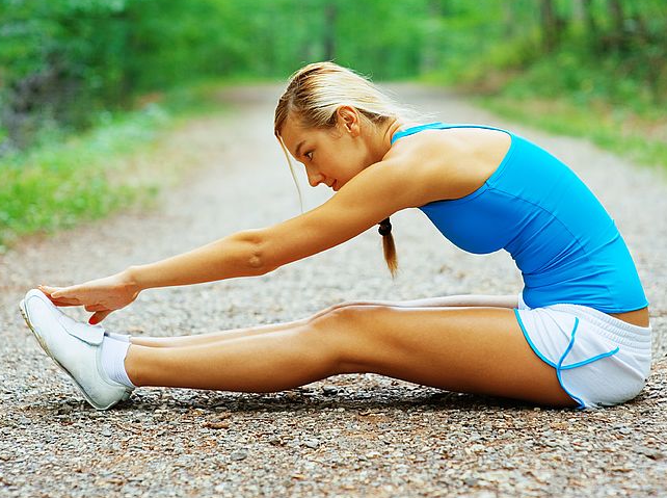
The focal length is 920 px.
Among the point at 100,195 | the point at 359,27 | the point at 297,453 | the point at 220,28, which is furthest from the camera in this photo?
the point at 359,27

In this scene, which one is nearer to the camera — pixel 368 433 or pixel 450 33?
pixel 368 433

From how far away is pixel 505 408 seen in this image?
3.20 m

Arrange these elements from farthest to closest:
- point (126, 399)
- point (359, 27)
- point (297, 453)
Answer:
1. point (359, 27)
2. point (126, 399)
3. point (297, 453)

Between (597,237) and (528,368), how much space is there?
50 centimetres

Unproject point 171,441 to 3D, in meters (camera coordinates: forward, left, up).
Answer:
(2.98, 0.52, -0.62)

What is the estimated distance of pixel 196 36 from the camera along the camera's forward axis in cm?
2156

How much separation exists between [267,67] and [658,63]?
27.6 m

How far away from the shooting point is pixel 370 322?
308 cm

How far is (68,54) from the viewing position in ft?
50.3

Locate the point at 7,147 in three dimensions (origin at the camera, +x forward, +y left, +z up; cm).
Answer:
(1156, 408, 127)

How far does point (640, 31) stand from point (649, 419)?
16.7 m

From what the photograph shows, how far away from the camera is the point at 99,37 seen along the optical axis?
677 inches

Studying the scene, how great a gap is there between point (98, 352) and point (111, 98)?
16704 millimetres

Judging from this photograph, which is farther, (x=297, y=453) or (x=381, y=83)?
(x=381, y=83)

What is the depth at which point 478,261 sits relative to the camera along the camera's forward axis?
6.36 m

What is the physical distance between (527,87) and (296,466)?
19.6m

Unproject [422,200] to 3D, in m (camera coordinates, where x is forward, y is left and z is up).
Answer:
(2.96, -0.28, 0.16)

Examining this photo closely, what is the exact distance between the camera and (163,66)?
21.0 metres

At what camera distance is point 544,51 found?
77.4 ft

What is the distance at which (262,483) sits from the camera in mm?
2609

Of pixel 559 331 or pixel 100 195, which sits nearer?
pixel 559 331

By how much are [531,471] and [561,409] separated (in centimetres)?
61
